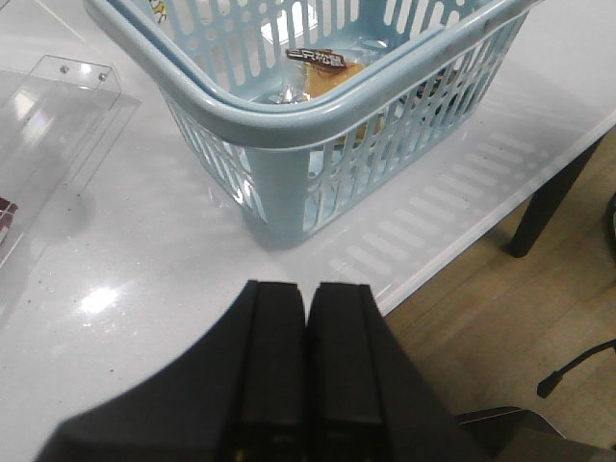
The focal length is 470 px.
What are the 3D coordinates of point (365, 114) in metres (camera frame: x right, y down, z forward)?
(0.031, -0.052, 0.256)

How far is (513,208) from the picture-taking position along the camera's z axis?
0.418 meters

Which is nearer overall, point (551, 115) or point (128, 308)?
point (128, 308)

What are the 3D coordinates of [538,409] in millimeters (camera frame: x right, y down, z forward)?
(508, 442, 1052)

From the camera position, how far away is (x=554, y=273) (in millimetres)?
1228

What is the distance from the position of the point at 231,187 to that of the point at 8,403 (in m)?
0.222

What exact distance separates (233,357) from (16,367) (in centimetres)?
34.5

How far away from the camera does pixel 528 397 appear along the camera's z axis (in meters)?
1.069

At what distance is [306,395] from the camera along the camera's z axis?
0.083m

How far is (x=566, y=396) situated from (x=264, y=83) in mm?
1011

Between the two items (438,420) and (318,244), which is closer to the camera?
(438,420)

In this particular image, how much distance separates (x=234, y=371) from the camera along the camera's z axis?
7.8 centimetres

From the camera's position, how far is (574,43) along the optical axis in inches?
20.89

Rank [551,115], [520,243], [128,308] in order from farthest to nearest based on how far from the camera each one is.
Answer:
[520,243] → [551,115] → [128,308]

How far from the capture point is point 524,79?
0.503 metres

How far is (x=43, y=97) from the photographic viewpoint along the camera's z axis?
50.1cm

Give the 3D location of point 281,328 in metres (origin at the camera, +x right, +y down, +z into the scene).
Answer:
(-0.005, 0.024, 0.094)

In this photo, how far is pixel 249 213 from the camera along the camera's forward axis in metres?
0.407

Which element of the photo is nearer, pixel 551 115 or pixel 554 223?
pixel 551 115

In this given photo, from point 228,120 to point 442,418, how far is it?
7.31 inches

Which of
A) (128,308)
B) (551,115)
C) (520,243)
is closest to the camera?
(128,308)

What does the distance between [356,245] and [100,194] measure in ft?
0.775

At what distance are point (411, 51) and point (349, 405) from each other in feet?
0.727
